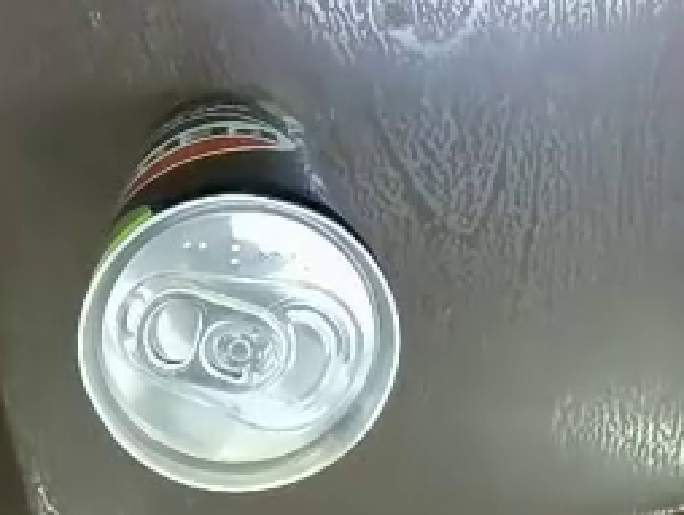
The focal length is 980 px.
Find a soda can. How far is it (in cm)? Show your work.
Position in the image: (238, 319)
Opposite edges: (85, 386), (352, 230)
Size in the image = √((352 - 85)² + (386 - 230)²) = 309 px
Physical size ≈ 4.9 cm
Depth = focal length × physical size / size in the image = 980 × 4.9 / 309 = 15.5 cm
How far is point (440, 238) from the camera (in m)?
0.28
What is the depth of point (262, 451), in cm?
15.8
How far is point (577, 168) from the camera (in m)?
0.27
